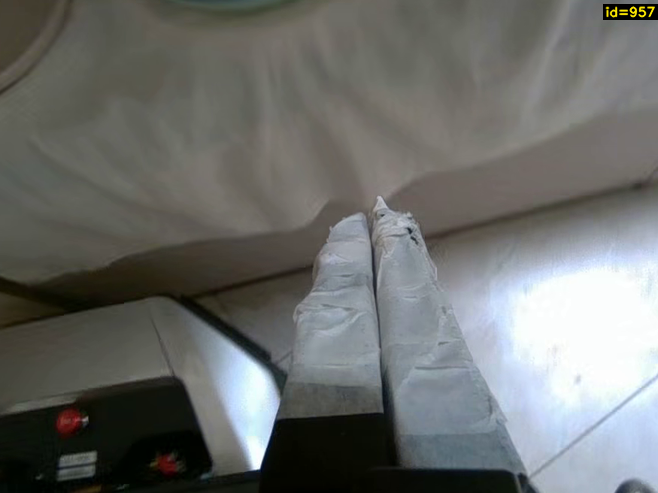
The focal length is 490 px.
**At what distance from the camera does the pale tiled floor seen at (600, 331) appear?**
66.6 cm.

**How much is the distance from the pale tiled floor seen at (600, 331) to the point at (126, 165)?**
63.0 cm.

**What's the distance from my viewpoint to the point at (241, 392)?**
51.5 cm.

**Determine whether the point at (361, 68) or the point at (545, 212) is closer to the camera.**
The point at (361, 68).

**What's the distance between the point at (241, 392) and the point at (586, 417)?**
45.8 cm.

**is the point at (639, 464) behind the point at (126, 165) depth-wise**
Yes.

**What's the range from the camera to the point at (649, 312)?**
66.2 cm.

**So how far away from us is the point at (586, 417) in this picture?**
64.1 cm.

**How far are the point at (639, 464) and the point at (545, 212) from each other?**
35.5 cm.

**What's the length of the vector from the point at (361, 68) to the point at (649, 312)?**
57.1 cm.

